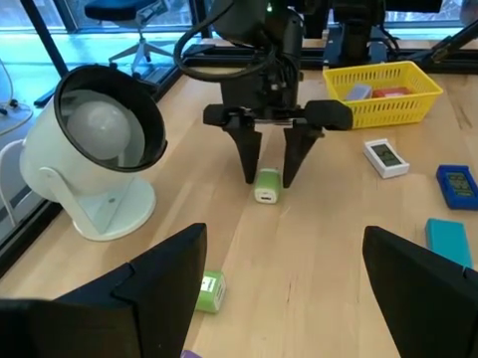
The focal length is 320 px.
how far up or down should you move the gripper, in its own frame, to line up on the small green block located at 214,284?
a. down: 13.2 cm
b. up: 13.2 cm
a

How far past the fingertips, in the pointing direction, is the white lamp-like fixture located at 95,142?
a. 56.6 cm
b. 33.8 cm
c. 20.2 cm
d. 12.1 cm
c

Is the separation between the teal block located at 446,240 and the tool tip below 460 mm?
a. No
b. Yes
b

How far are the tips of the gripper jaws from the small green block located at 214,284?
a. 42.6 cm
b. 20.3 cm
b

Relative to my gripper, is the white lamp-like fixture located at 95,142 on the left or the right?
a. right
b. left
b

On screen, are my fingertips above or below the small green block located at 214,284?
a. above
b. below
a

